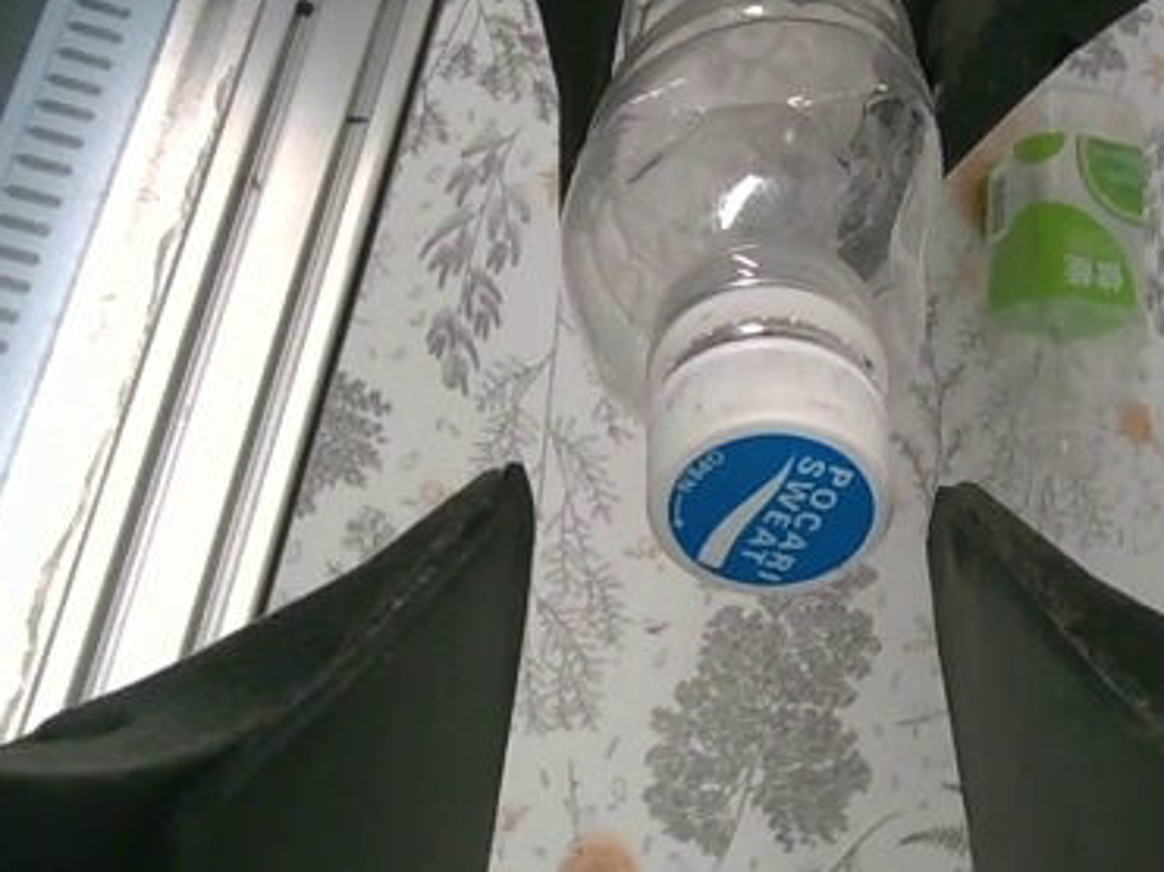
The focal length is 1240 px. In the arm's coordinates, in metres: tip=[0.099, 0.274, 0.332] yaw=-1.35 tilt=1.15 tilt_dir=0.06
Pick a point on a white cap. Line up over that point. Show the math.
White cap: at (770, 425)
Spot straight below the gripper: (729, 508)
Offset right in the image ≈ 0.000 m
Offset up in the image ≈ 0.007 m
Image right, in the arm's axes = (cos(yaw), sin(yaw)) = (cos(-1.35), sin(-1.35)) = (0.219, -0.976)
Image up, in the arm's axes = (-sin(yaw), cos(yaw)) = (0.976, 0.219)
Move = offset right × image right + offset up × image up = 0.000 × (0.219, -0.976) + 0.007 × (0.976, 0.219) = (0.007, 0.002) m
Target = tip + move = (0.099, 0.274) + (0.007, 0.002) = (0.106, 0.276) m
Distance to move = √(0.007² + 0.002²) = 0.007 m
Lined up already (within 0.02 m)? 0.007 < 0.02, so yes
